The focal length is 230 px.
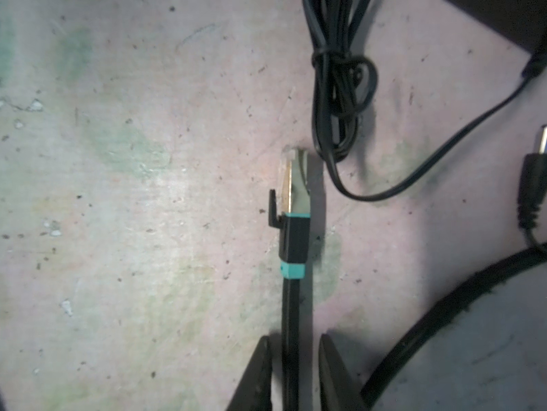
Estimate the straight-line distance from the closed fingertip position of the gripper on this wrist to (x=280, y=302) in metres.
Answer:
0.017

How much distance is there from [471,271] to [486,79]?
0.071 meters

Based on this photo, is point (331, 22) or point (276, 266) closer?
point (331, 22)

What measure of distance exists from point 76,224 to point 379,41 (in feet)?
0.459

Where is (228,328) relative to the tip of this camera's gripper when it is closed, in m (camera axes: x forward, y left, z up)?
(0.006, 0.026, 0.006)

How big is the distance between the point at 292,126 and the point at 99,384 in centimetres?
13.3

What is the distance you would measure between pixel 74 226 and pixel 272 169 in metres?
0.086

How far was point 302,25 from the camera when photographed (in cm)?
9.1

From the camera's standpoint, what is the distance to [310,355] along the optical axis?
9.5 centimetres

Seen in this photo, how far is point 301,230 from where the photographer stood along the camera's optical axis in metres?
0.083

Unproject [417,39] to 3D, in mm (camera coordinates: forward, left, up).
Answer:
(87, -55, 59)

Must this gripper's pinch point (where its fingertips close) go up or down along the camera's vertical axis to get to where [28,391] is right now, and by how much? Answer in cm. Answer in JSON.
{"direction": "down", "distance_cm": 2.2}

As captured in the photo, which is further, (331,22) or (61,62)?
(61,62)

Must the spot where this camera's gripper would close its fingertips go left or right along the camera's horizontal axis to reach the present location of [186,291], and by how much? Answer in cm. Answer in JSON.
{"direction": "left", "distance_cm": 4.3}

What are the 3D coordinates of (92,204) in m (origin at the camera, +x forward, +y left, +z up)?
(0.102, 0.074, 0.000)

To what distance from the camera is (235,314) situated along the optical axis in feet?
0.319

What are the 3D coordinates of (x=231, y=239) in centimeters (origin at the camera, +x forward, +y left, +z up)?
(9.6, 1.7, -1.4)

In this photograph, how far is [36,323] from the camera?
0.106 m

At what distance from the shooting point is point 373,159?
0.090 metres

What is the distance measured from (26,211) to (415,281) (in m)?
0.163

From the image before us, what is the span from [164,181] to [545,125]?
152 mm

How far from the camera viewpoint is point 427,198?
0.088 m

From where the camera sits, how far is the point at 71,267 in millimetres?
104

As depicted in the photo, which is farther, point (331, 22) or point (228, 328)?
point (228, 328)

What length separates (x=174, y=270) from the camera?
0.099 meters
